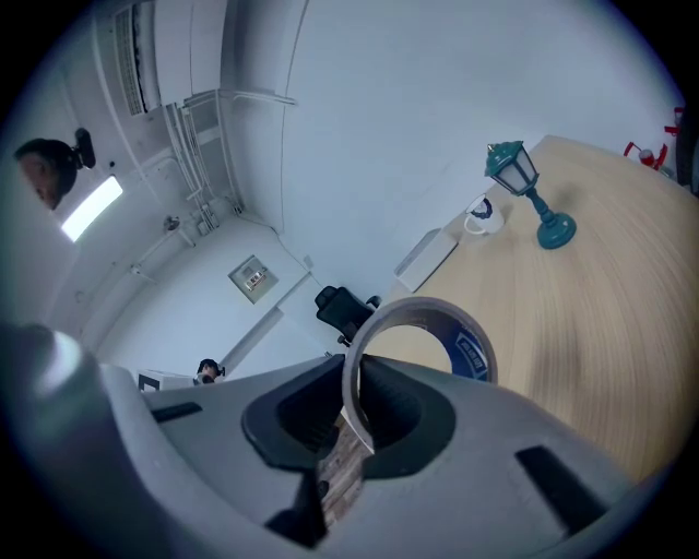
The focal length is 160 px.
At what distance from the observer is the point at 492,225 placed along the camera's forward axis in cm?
34.8

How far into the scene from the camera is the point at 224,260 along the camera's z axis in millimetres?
2019

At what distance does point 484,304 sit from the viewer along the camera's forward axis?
25.5 centimetres

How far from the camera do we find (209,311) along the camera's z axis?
171.9 centimetres

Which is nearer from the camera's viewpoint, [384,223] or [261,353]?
[384,223]

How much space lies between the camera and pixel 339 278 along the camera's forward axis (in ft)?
7.08

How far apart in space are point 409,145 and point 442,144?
0.561ft

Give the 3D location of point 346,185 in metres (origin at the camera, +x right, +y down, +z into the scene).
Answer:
(-0.028, -0.643, 1.087)

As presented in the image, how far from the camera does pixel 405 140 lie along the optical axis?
0.67 meters

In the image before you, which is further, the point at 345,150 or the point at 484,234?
the point at 345,150

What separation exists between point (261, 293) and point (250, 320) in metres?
0.39

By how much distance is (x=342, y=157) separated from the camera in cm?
94.3

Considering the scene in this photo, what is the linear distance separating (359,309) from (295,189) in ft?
5.26

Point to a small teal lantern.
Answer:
(531, 192)

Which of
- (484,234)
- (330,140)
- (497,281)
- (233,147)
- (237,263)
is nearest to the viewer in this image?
(497,281)

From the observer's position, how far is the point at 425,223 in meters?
0.94

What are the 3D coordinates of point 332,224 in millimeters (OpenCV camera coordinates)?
(-168, -469, 1477)

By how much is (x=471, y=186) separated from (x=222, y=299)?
2.68 m
